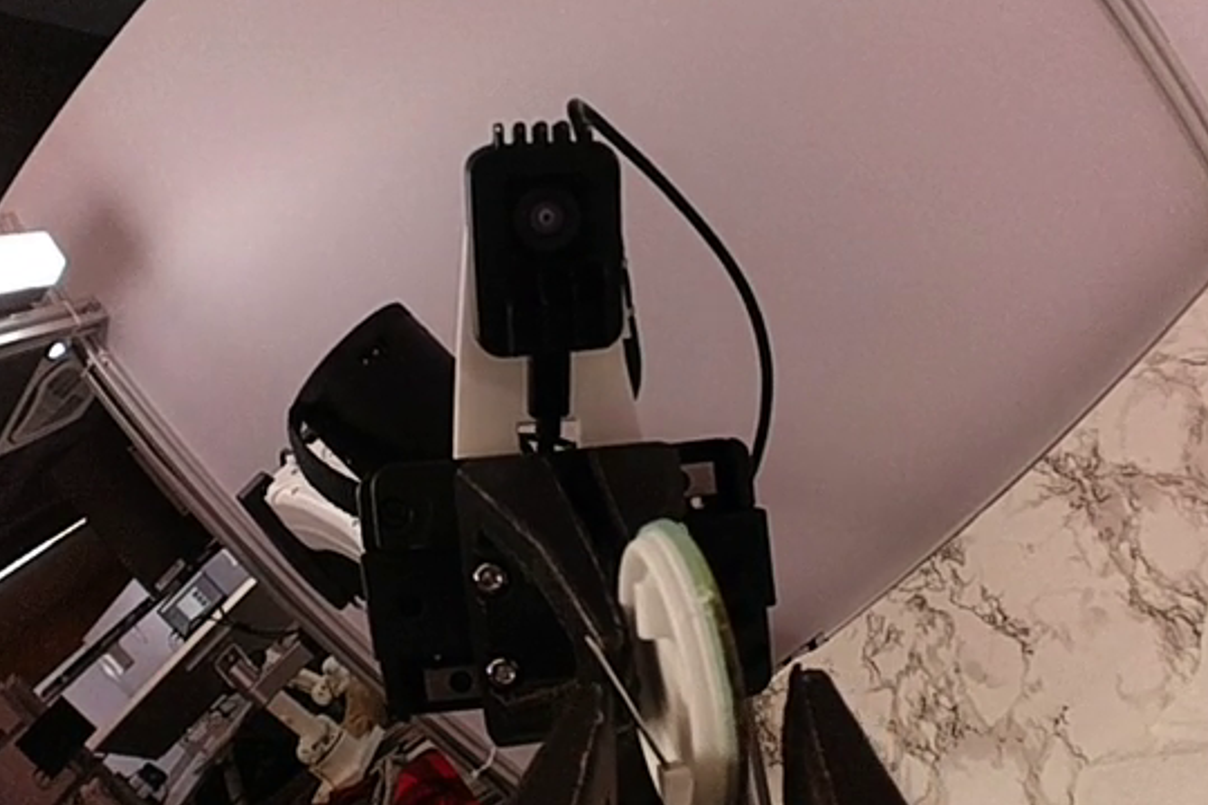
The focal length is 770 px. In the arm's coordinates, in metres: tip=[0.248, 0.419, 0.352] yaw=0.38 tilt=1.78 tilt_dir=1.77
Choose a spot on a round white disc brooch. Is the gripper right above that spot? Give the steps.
Round white disc brooch: at (677, 687)
Spot straight below the gripper: (689, 715)
Offset right in the image ≈ 0.006 m
Offset up in the image ≈ -0.007 m, after correcting for the viewing angle (in raw pixels, the point is above the landing spot)
Image right, in the arm's axes = (cos(yaw), sin(yaw)) = (cos(0.38), sin(0.38)) = (0.929, 0.371)
Image up, in the arm's axes = (-sin(yaw), cos(yaw)) = (-0.371, 0.929)
Move = offset right × image right + offset up × image up = 0.006 × (0.929, 0.371) + (-0.007) × (-0.371, 0.929) = (0.008, -0.004) m
Target = tip + move = (0.248, 0.419) + (0.008, -0.004) = (0.256, 0.415) m
Distance to move = √(0.008² + (-0.004)²) = 0.009 m
Lined up (within 0.02 m)? 0.009 < 0.02, so yes
